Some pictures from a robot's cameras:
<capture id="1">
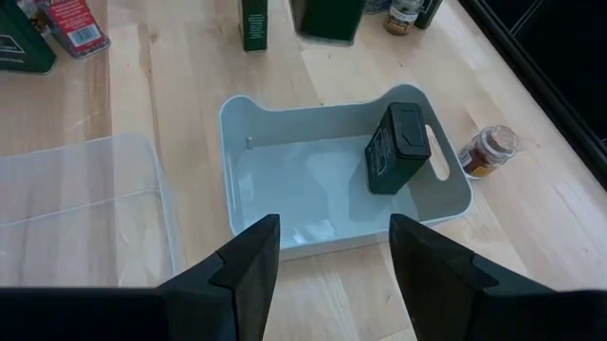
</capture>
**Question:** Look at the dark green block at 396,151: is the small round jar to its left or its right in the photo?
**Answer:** right

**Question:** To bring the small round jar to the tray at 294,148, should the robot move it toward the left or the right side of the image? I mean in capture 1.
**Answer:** left

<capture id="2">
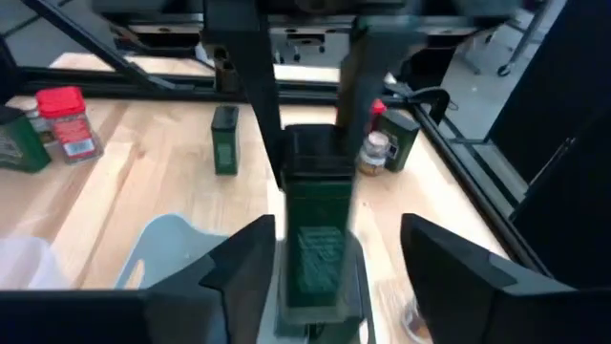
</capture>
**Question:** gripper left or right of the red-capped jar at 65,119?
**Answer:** right

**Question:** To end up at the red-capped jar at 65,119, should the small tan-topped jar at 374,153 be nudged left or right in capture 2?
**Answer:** left

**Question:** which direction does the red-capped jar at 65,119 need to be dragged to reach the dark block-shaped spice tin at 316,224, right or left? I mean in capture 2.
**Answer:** right

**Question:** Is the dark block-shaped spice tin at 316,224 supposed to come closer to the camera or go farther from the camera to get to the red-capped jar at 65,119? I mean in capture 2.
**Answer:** farther

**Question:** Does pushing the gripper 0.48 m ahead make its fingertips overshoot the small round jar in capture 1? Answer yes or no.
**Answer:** yes

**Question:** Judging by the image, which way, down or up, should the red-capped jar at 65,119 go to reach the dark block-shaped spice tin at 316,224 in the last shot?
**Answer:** down

